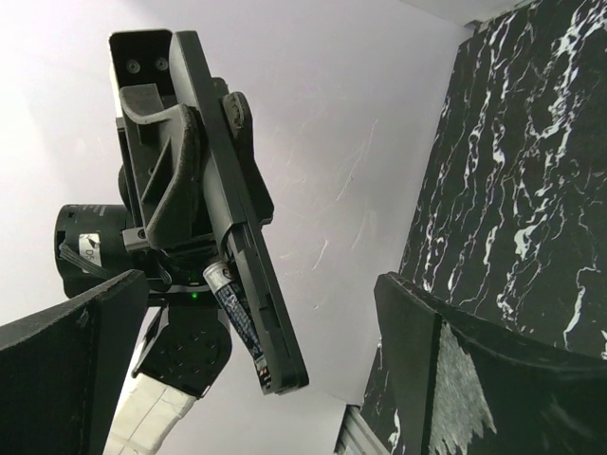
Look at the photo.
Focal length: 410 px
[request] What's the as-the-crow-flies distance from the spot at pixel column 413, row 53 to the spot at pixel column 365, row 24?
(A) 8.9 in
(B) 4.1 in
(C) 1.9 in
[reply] (B) 4.1 in
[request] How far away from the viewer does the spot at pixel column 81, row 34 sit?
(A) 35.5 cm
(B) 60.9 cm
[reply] (B) 60.9 cm
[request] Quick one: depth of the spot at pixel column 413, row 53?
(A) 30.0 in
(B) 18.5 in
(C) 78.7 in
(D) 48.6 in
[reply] (A) 30.0 in
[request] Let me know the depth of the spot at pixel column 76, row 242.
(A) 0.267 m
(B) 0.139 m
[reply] (A) 0.267 m
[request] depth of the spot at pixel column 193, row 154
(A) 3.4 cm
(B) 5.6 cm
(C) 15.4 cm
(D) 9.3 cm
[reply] (C) 15.4 cm
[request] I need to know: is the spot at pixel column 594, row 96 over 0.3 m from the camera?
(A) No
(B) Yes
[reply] (B) Yes
